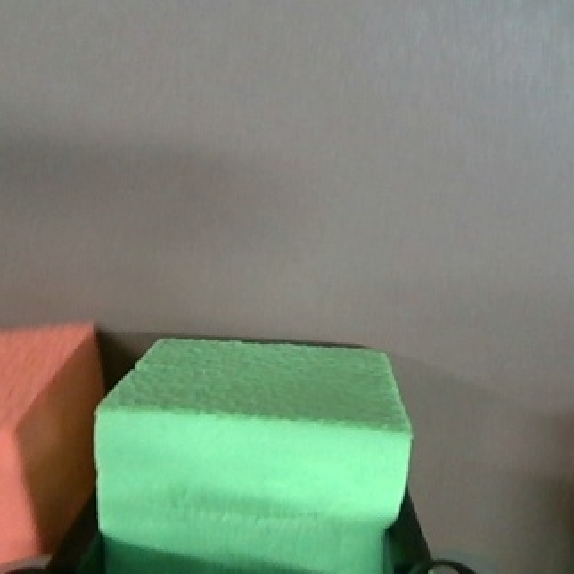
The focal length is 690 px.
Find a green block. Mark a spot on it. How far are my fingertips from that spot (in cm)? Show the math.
Where the fingertips would meet: pixel (251, 510), depth ≈ 16.4 cm
Green block: pixel (250, 457), depth ≈ 12.3 cm
Ahead = object depth - fingertip depth = 12.3 - 16.4 = -4.1 cm
Right of the fingertips ≈ 0.3 cm
Down from the fingertips ≈ -2.5 cm
Total distance = √(ahead² + right² + down²) = √((-4.1)² + 0.3² + (-2.5)²) = 4.8 cm
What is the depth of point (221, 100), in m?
0.17
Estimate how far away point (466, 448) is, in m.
0.20
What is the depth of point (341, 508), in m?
0.12
